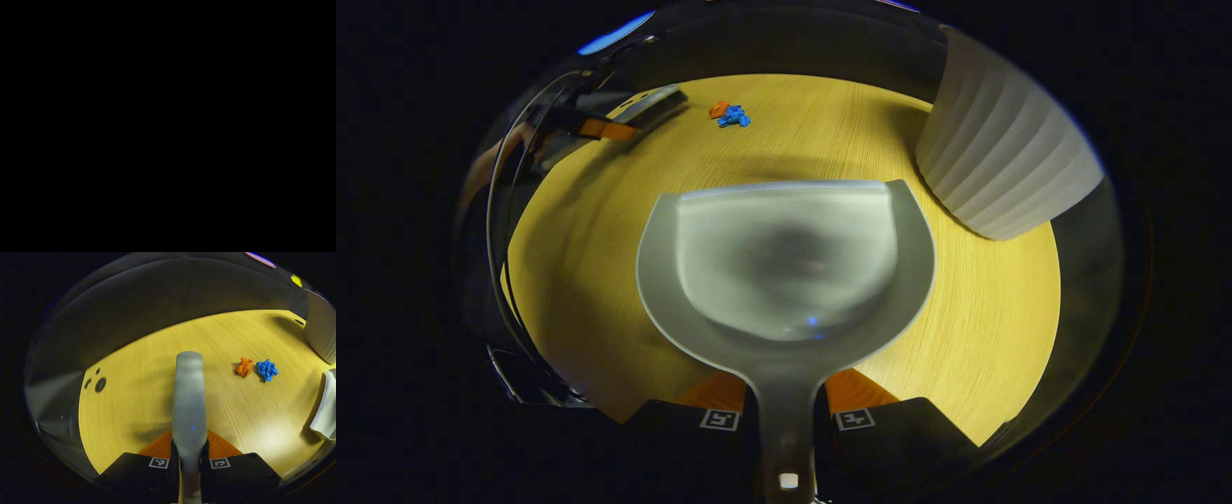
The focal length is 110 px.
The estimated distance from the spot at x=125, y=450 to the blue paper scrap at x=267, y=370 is 13 inches.
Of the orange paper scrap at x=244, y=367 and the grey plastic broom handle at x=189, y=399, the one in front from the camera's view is the grey plastic broom handle.
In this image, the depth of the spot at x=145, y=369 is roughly 10 inches.
